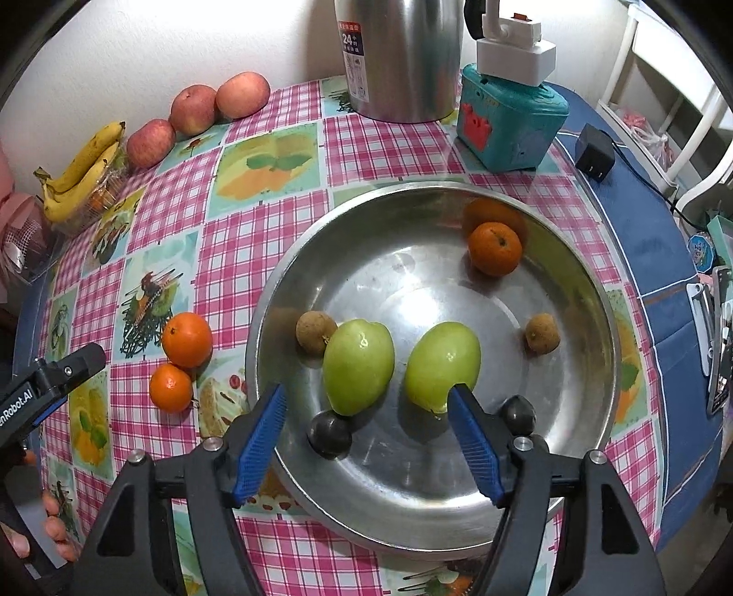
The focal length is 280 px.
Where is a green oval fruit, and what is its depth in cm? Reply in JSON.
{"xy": [446, 356], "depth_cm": 13.6}
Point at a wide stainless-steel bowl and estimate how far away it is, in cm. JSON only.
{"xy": [388, 257], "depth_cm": 19.5}
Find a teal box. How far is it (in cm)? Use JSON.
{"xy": [510, 123], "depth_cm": 15.8}
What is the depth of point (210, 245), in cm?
21.9
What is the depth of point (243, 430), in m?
0.078
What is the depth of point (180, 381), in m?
0.161
